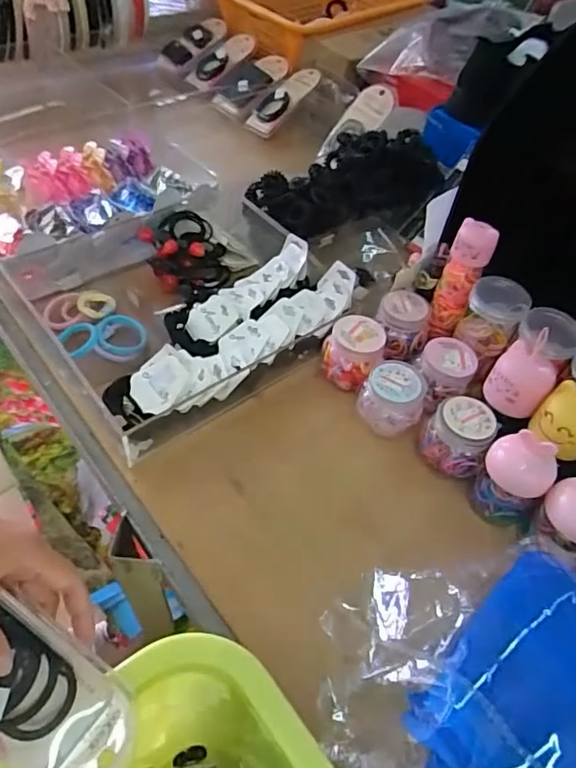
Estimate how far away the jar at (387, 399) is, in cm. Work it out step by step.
Endpoints: (391, 360), (391, 437)
Actual span: about 7.4 cm
Apparent span = 437 - 360 = 77 px
Focal length: about 530 px
Distance from the camera = focal length * actual span / apparent span = 530 * 7.4 / 77 = 50.9 cm
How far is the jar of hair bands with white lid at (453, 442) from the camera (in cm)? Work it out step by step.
Endpoints: (477, 399), (437, 471)
Actual span: about 7.6 cm
Apparent span = sqrt((477 - 437)^2 + (471 - 399)^2) = 82 px
Distance from the camera = focal length * actual span / apparent span = 530 * 7.6 / 82 = 49.1 cm
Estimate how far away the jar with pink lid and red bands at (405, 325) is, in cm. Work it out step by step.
Endpoints: (402, 289), (402, 360)
Actual span: about 7.7 cm
Apparent span = 360 - 289 = 71 px
Distance from the camera = focal length * actual span / apparent span = 530 * 7.7 / 71 = 57.5 cm
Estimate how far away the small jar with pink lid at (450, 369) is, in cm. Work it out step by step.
Endpoints: (430, 340), (430, 411)
Actual span: about 7.2 cm
Apparent span = 411 - 340 = 71 px
Distance from the camera = focal length * actual span / apparent span = 530 * 7.2 / 71 = 53.7 cm
